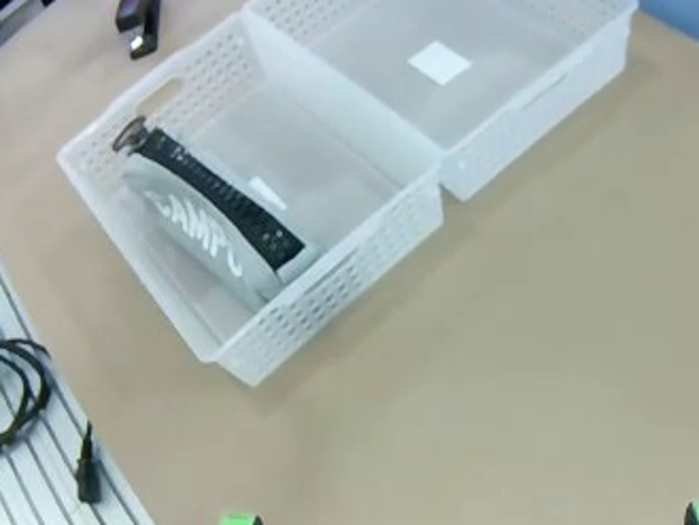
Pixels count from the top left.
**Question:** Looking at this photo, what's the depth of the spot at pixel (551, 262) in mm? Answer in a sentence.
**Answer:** The spot at pixel (551, 262) lies at roughly 546 millimetres from the camera.

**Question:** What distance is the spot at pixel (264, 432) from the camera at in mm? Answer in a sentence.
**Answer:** The camera's distance to the spot at pixel (264, 432) comes out to 542 millimetres.

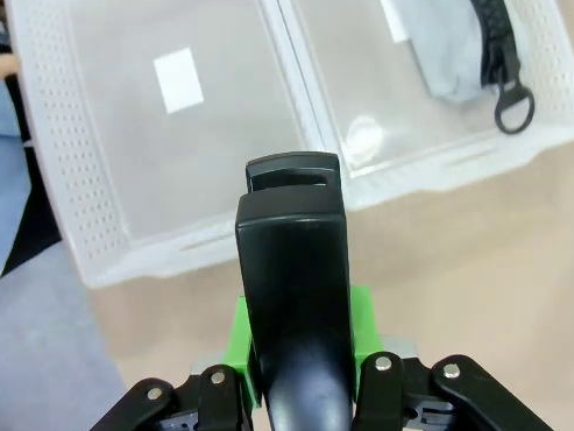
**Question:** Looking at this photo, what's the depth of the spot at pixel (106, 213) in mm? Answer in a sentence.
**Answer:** The spot at pixel (106, 213) lies at roughly 363 millimetres from the camera.

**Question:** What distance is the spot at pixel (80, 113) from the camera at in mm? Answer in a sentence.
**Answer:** The camera's distance to the spot at pixel (80, 113) comes out to 353 millimetres.

